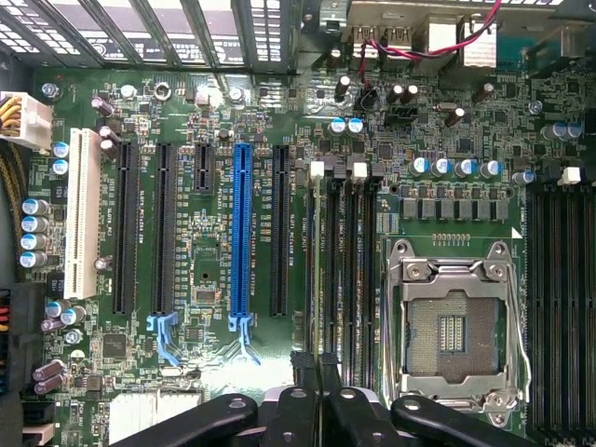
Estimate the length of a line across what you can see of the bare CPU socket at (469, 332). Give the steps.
Physical size ≈ 7.7 cm
Endpoints: (384, 331), (519, 334)
Size in pixels = √((519 − 384)² + (334 − 331)²) = 135 px
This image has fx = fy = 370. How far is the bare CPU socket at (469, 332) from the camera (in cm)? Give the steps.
Depth = focal length × physical size ÷ size in pixels = 370 × 7.7 ÷ 135 = 21.1 cm
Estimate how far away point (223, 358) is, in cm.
19.8
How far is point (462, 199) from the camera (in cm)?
20.6
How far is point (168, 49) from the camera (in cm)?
18.4
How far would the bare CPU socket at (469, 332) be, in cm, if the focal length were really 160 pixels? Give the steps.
Depth = focal length × physical size ÷ size in pixels = 160 × 7.7 ÷ 135 = 9.1 cm
